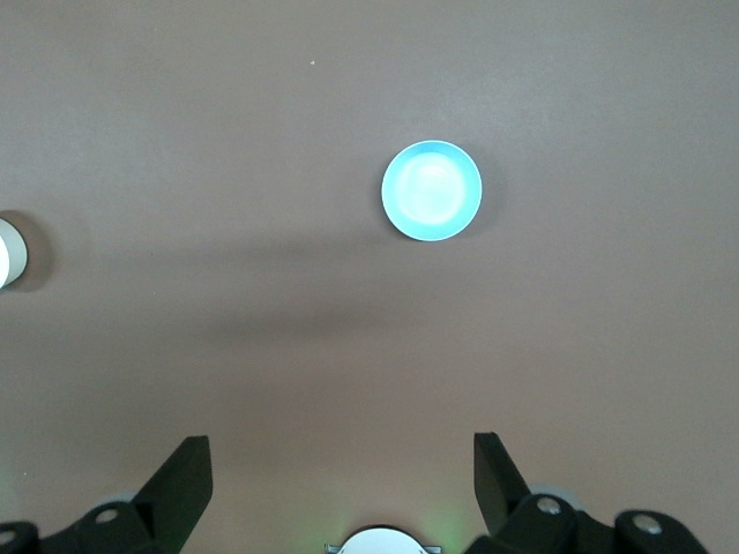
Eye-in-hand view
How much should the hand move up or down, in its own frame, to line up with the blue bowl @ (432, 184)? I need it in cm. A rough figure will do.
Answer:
up 13
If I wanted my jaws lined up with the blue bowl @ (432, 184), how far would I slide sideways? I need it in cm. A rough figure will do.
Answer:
right 9
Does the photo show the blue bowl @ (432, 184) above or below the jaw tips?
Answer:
above
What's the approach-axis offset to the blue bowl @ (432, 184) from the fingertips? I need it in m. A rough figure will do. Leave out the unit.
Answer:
0.42
